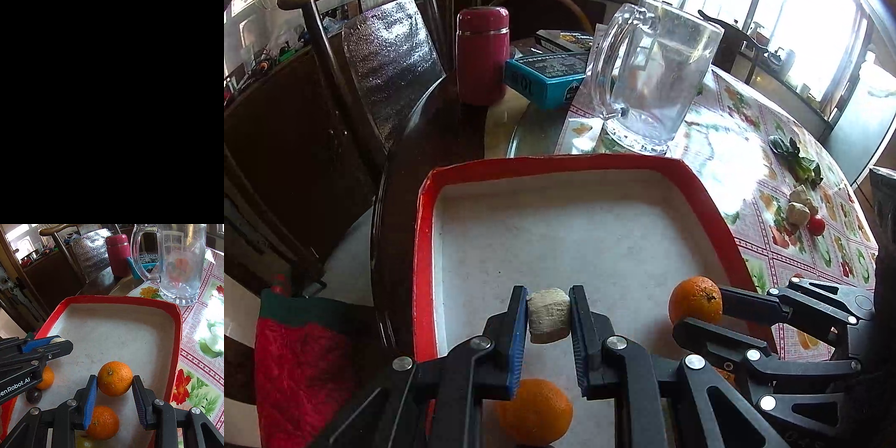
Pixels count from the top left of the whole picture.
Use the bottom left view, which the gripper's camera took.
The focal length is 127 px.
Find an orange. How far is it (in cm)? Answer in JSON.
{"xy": [114, 378], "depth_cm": 10.8}
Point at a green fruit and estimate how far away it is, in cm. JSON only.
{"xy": [85, 446], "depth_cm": 9.0}
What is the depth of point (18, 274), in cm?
63.7
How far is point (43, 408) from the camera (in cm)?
14.1
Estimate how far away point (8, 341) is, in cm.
11.8
